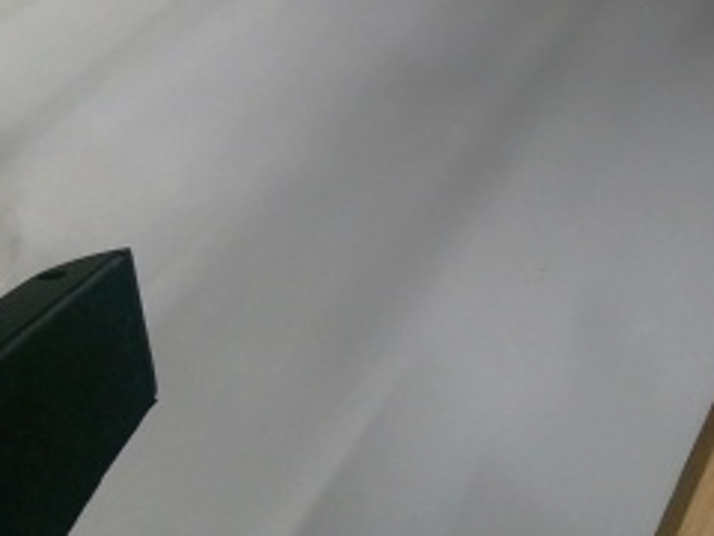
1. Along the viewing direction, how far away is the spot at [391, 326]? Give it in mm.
Somewhere near 163 millimetres.
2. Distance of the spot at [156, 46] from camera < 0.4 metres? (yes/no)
Yes
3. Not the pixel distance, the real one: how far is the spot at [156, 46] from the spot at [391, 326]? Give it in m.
Straight line: 0.151 metres.
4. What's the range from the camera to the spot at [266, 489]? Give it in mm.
Close to 142 millimetres.
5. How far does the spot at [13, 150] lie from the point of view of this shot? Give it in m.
The depth is 0.221 metres.
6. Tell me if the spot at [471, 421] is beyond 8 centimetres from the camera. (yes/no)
Yes
